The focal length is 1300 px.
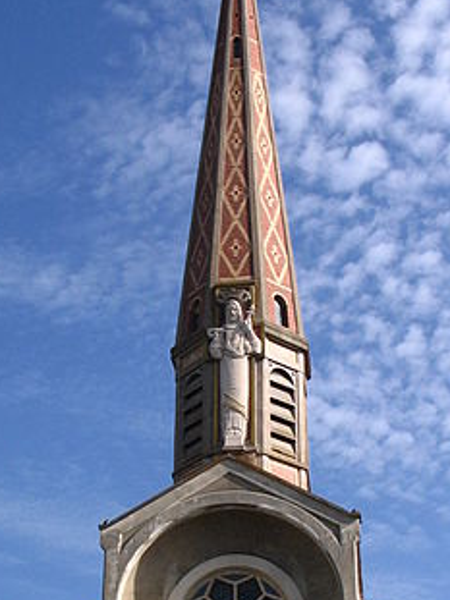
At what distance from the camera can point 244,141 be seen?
38.9 m

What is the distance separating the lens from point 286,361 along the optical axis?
34.4 m

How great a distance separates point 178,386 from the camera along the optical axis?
3478cm

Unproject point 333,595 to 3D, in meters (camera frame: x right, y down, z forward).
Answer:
(2.33, 6.36, 27.72)

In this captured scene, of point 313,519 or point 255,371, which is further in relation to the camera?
point 255,371

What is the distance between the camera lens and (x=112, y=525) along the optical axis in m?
28.7

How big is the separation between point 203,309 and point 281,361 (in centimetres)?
267

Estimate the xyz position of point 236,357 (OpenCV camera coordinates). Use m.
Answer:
(0.29, 1.46, 32.95)

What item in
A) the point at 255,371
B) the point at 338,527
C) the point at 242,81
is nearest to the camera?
the point at 338,527

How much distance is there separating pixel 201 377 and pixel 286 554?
6604 millimetres

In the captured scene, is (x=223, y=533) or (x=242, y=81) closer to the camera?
(x=223, y=533)

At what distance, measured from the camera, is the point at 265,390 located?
3319cm

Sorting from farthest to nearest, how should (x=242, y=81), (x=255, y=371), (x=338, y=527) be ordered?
(x=242, y=81) → (x=255, y=371) → (x=338, y=527)

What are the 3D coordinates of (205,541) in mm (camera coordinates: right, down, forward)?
(-436, 5423, 29032)

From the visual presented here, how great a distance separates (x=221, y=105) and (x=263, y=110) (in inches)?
51.6

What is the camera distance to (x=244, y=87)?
133 ft

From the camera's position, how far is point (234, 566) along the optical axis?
93.8ft

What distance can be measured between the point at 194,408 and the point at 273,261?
5238 mm

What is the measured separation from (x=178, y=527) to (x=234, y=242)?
33.7ft

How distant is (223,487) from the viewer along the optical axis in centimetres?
2872

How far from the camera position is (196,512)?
28.6 meters

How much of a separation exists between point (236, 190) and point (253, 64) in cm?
559

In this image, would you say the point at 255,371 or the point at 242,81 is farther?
the point at 242,81
